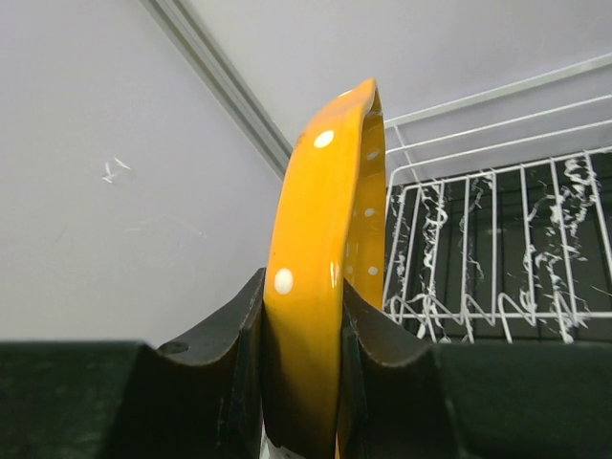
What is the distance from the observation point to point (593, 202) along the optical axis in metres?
0.376

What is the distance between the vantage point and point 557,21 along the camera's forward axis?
0.327m

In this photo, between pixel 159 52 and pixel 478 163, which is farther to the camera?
pixel 478 163

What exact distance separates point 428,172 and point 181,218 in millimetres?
320

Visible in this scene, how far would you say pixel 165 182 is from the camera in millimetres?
390

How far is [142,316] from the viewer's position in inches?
13.97

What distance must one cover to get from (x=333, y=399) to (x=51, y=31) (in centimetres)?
37.6

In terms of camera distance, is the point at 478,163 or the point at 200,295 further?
the point at 478,163

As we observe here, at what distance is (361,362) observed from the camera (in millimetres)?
67

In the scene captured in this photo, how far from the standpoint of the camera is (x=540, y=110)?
389 mm

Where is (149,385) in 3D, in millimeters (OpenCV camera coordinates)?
(-16, 15, 37)

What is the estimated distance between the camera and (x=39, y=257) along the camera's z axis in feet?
0.947

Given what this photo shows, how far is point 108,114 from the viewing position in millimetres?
345

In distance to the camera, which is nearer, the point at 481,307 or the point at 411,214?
the point at 481,307

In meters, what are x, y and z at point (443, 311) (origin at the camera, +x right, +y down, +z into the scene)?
(0.142, 0.082, 0.389)

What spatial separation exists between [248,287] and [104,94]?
31.5 cm

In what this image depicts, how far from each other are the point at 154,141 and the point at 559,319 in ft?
1.373

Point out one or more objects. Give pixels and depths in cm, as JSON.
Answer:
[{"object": "orange polka-dot plate", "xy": [330, 191], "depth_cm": 10.4}]
